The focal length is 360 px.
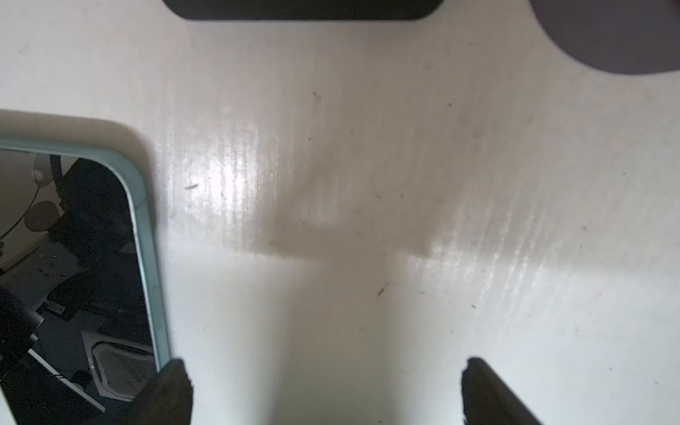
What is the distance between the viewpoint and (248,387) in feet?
0.509

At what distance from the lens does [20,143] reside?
0.101 m

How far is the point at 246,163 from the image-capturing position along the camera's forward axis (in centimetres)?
11.0

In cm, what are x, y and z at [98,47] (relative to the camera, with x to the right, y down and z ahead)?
(-6.7, -4.3, 9.5)

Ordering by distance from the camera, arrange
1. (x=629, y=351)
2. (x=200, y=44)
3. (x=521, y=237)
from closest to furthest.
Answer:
(x=200, y=44) < (x=521, y=237) < (x=629, y=351)

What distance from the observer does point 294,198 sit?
115 mm

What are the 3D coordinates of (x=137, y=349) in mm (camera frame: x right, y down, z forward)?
(-75, 46, 137)

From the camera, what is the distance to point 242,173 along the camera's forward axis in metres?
0.111

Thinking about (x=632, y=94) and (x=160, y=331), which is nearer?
(x=632, y=94)

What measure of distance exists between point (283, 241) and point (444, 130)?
2.38 inches

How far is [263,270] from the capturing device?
12.8 centimetres

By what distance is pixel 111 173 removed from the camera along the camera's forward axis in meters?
0.103

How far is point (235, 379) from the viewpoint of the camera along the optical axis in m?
0.153

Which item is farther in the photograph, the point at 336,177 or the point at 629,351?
the point at 629,351

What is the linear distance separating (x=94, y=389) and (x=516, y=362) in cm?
16.3

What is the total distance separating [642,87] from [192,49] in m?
0.121

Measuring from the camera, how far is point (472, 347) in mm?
141

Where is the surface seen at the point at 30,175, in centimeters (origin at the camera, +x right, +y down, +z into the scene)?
(-9.3, -1.1, 10.5)

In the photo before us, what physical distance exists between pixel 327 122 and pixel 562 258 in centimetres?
8.6

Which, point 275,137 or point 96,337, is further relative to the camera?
point 96,337

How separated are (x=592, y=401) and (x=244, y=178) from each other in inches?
6.04

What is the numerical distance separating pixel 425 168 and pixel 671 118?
2.62 inches

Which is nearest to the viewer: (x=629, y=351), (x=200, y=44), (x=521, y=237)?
(x=200, y=44)
